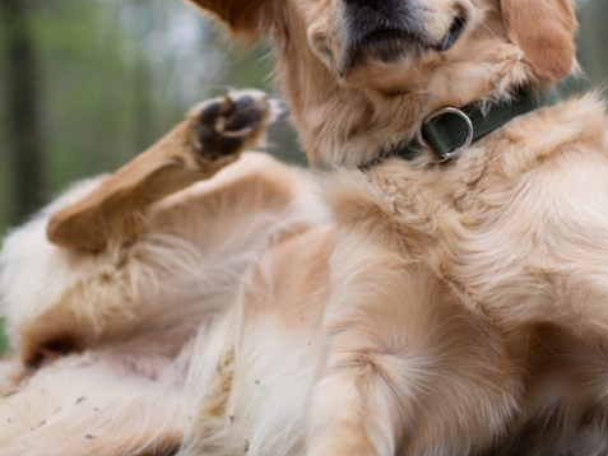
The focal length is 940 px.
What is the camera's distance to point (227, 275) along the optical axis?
3.50 m

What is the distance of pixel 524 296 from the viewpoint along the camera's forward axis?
236 centimetres

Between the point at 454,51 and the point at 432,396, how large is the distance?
100 cm

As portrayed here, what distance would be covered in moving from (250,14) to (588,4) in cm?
1174

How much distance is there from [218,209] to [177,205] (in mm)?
165

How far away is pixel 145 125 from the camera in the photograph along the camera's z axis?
1755 centimetres

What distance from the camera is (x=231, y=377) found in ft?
10.3

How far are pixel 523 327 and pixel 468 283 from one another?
0.58 feet

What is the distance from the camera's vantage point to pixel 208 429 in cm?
304

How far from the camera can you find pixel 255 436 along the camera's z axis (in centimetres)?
289

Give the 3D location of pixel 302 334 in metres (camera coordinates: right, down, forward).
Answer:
(0.00, 0.34, 3.03)

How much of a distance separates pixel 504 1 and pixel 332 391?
1.32 m

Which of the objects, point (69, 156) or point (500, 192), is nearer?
point (500, 192)

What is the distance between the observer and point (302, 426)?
9.17ft

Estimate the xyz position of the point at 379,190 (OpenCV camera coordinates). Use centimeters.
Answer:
(21, -11, 265)

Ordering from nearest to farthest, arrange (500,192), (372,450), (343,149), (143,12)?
(372,450), (500,192), (343,149), (143,12)

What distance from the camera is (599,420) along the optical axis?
249cm

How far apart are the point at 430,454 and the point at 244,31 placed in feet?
5.50

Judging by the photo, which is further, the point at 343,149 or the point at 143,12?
the point at 143,12

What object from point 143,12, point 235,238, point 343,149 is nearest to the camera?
point 343,149

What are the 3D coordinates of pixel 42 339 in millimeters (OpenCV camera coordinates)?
(-916, 389, 3338)

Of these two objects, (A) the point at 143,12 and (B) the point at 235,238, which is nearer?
(B) the point at 235,238

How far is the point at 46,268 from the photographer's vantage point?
139 inches
